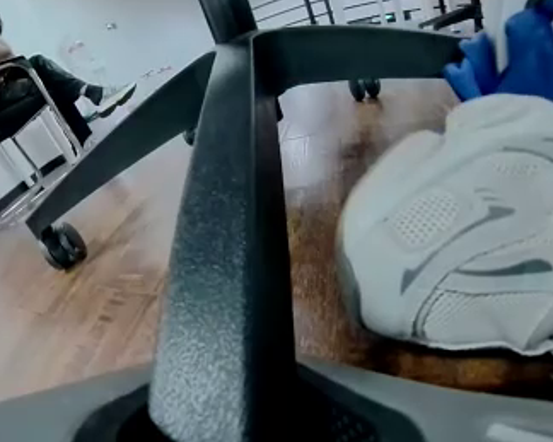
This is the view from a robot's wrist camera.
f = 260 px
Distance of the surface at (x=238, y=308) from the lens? 3.0 inches
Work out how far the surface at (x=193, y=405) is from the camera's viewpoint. 2.4 inches
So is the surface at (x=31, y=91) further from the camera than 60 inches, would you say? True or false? false
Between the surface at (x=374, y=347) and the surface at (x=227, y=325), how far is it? 4.0 inches
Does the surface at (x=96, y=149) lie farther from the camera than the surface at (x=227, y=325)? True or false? true
